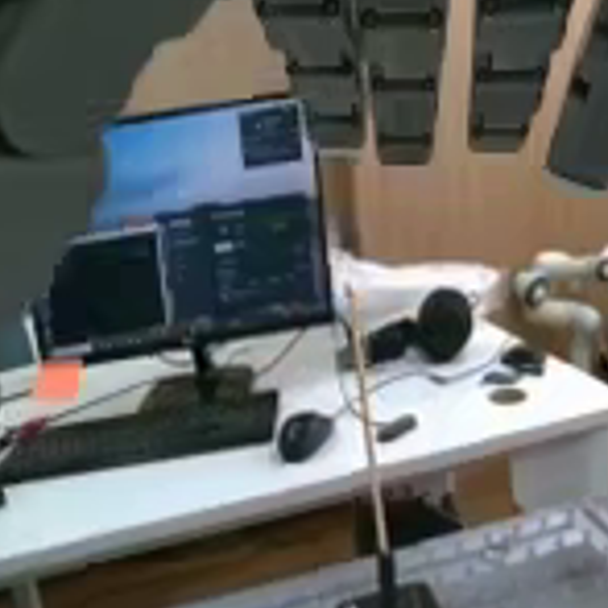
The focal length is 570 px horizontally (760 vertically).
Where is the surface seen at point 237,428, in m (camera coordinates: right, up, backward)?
(-0.101, -0.145, -0.882)

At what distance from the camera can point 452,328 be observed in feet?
3.382

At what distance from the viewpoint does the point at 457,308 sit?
1.036 metres

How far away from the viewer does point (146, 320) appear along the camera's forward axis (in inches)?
42.07

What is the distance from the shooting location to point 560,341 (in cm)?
282.0

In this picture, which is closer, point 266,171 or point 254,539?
point 266,171

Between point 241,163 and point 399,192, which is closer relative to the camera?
point 241,163

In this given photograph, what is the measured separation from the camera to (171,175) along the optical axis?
106.4 cm

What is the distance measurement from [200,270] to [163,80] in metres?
1.853

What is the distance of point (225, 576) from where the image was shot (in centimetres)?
188.5

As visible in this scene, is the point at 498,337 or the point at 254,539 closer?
the point at 498,337

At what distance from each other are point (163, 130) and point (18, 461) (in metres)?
0.487

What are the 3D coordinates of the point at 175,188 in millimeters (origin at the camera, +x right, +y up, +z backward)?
(-229, 156, -1064)

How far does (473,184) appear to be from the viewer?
2.666m

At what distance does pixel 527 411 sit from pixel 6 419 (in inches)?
38.31

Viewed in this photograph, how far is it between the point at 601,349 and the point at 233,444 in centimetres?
259.7

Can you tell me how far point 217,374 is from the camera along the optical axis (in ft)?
3.743
